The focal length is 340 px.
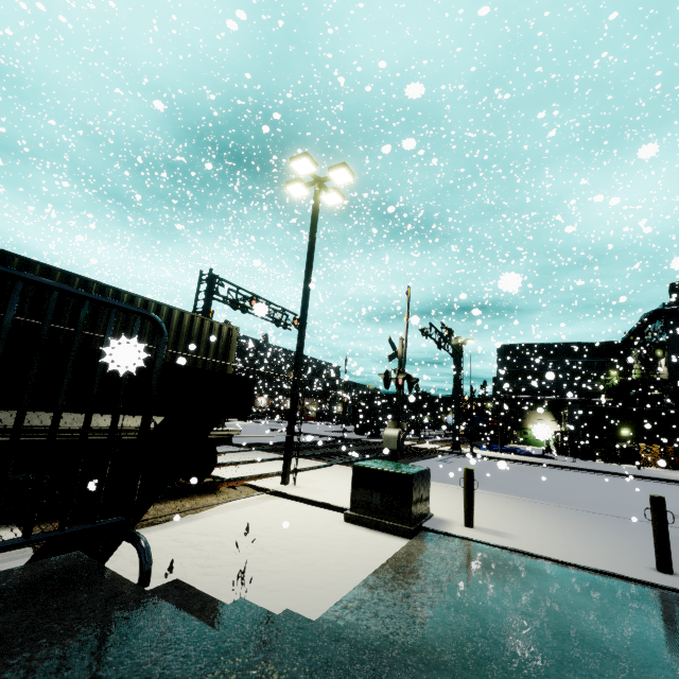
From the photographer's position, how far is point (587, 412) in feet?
110

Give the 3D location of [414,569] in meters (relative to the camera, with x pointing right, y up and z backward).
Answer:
(1.11, -3.40, -5.03)

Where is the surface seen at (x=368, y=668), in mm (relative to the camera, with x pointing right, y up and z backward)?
(138, -1554, -1602)

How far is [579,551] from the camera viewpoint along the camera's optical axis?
6219 mm

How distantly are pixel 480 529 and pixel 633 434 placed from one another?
114 feet

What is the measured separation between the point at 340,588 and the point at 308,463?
9756 millimetres

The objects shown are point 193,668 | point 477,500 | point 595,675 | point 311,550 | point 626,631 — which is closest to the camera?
point 193,668

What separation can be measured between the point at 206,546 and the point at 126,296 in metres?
4.88

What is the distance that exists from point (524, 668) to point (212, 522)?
530cm

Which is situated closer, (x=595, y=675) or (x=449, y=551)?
(x=595, y=675)

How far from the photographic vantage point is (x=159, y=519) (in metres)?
6.30

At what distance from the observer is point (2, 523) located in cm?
507

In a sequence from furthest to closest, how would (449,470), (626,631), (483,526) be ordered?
(449,470) → (483,526) → (626,631)

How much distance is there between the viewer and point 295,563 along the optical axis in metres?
5.02

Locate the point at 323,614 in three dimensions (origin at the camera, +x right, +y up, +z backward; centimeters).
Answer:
(-18, -302, -372)

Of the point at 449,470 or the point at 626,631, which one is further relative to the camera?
the point at 449,470

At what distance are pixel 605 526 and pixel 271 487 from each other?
324 inches

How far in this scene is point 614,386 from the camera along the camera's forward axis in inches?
1494

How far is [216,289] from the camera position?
18.4 meters

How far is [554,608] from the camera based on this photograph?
423 centimetres

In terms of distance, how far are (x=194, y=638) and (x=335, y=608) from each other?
370 centimetres

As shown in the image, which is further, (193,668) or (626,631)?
(626,631)

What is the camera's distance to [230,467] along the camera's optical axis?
11445 millimetres
